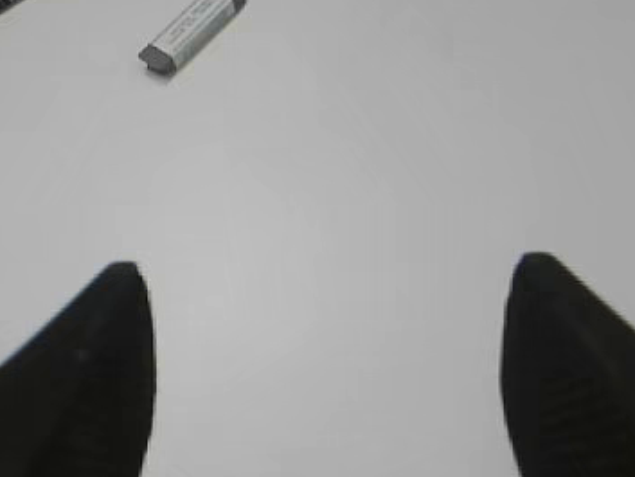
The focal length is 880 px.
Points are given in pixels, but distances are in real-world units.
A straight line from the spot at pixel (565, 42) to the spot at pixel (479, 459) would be 20 cm long.
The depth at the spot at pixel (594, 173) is 39 cm.
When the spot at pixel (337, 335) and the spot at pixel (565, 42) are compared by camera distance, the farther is the spot at pixel (565, 42).
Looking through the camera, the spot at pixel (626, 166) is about 39 cm away.
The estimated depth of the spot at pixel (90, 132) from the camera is 41 cm.
